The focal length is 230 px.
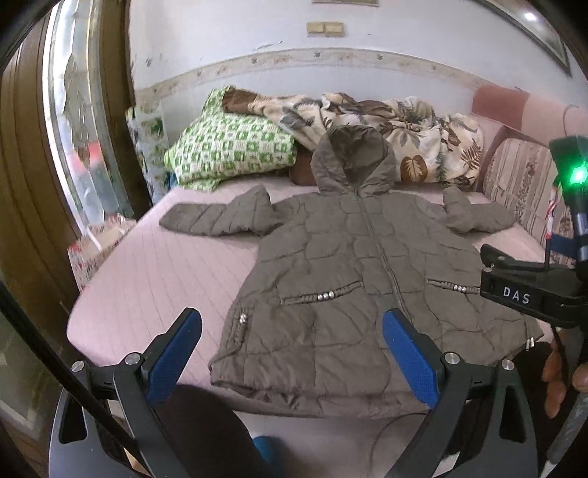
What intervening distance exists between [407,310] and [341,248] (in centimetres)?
18.6

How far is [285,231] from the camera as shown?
1.691ft

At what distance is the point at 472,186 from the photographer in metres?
0.760

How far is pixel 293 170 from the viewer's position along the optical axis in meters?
0.866

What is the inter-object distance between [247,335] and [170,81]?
131.6 cm

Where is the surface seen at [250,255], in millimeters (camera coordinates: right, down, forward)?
(-94, 21, 501)

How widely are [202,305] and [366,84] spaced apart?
1110mm

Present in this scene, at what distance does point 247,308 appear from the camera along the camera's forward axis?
343 millimetres

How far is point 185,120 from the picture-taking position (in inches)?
38.91

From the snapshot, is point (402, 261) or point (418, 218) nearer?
point (402, 261)

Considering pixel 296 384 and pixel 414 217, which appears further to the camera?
pixel 414 217

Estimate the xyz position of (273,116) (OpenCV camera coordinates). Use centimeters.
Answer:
(-6.8, -46.7, 72.2)

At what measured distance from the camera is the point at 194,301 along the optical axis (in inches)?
15.40

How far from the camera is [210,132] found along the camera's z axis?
0.759m

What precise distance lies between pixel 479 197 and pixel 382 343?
35.06 inches

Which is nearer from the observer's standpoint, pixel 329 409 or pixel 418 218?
pixel 329 409

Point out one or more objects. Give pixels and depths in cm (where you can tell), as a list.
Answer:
- pink bed (154, 272): 46.5 cm
- green checked pillow (228, 151): 74.3 cm
- large olive-grey quilted hooded coat (346, 272): 38.8 cm
- glazed wooden door (74, 140)

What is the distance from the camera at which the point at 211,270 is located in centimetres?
46.3
